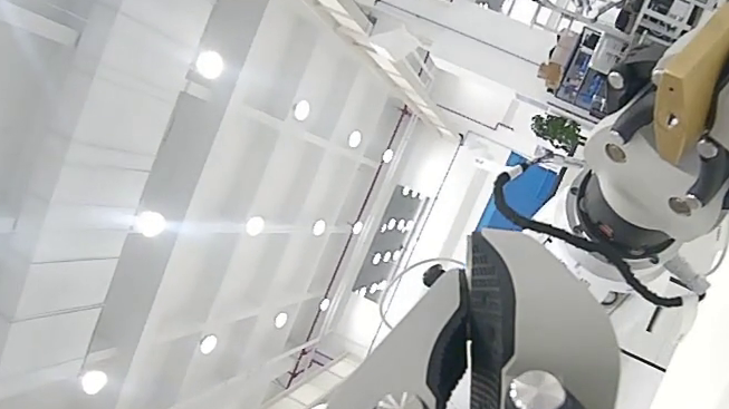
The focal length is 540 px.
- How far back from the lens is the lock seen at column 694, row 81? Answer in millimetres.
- approximately 166 millimetres
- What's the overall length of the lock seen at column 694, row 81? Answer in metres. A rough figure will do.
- approximately 0.05 metres
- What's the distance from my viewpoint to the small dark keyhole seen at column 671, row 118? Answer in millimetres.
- approximately 180 millimetres
